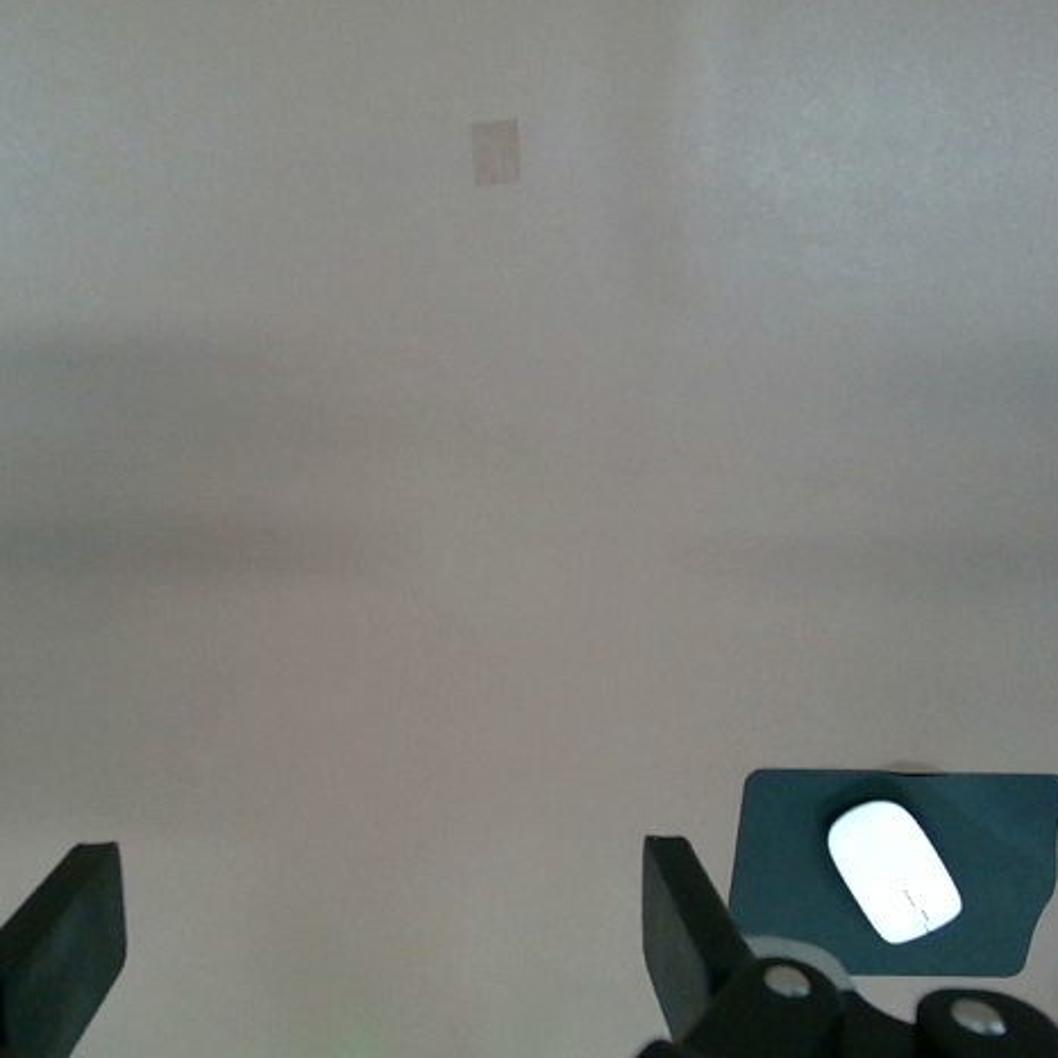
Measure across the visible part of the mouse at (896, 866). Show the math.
True size: about 5.7 cm
Endpoints: (853, 893), (932, 845)
Size in pixels = sqrt((932 - 853)^2 + (893 - 845)^2) = 92 px
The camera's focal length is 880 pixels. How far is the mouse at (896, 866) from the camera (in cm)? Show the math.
Distance = focal length * true size / size in pixels = 880 * 5.7 / 92 = 54.5 cm
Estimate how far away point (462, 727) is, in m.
0.541
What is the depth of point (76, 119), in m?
0.438
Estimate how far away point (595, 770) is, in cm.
54.9
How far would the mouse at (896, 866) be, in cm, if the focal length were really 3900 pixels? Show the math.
Distance = focal length * true size / size in pixels = 3900 * 5.7 / 92 = 241.6 cm
